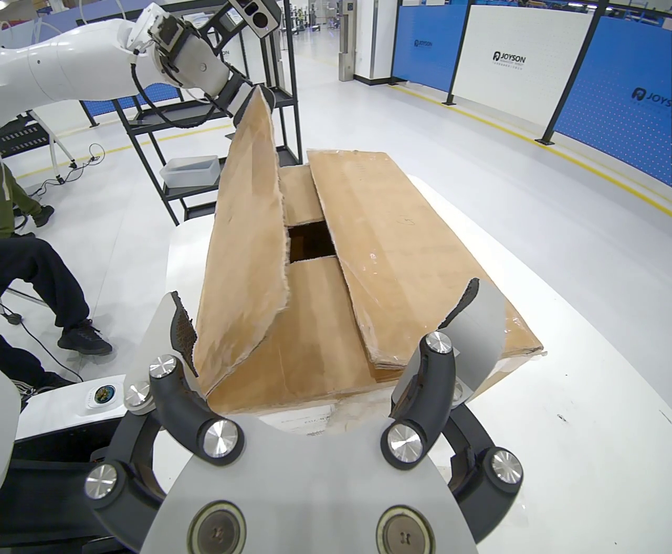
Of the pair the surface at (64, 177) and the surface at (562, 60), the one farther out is the surface at (64, 177).
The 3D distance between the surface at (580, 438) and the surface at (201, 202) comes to 1.98 m.
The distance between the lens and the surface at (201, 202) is 1.75 m.
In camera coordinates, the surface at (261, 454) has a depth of 0.06 m.
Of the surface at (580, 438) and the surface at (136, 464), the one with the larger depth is the surface at (580, 438).
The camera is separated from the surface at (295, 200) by 0.31 m.
